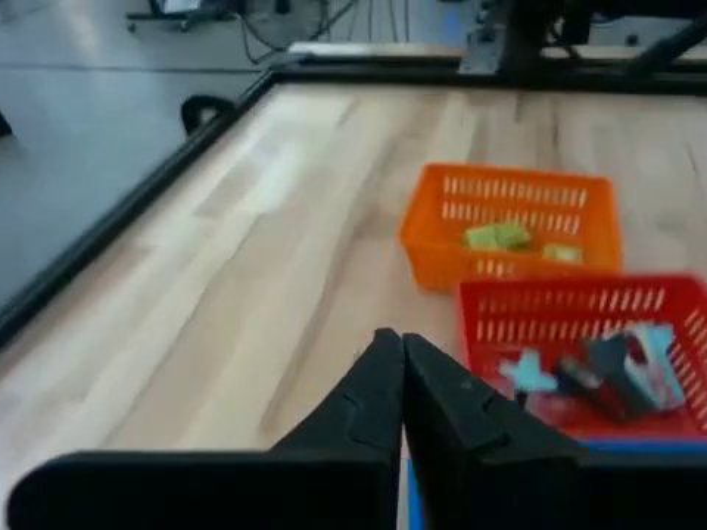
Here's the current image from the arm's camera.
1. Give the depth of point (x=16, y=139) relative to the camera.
106.3 in
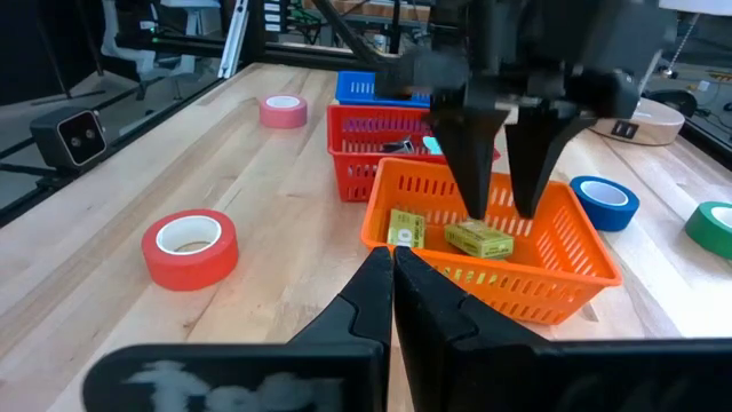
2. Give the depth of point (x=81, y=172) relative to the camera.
13.8 in
